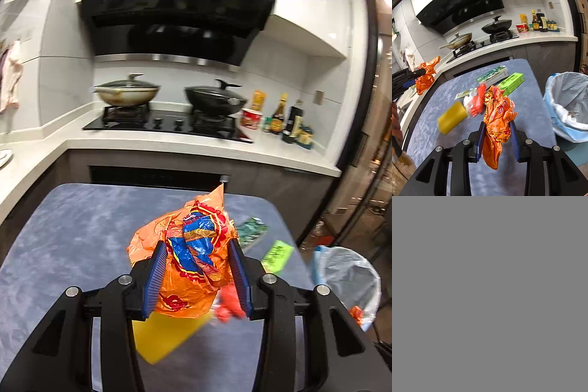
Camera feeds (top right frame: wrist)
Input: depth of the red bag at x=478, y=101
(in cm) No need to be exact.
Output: Its depth is about 28 cm.
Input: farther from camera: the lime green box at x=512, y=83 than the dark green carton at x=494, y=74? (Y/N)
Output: N
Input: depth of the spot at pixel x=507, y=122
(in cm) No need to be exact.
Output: The camera is 11 cm from the spot at pixel x=507, y=122.
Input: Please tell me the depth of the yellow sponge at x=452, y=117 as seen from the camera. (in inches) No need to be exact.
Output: 12 in, roughly.
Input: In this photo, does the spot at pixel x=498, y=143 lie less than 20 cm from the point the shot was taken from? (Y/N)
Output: Y
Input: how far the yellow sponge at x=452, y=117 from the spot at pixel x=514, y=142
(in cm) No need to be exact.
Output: Just about 26 cm.
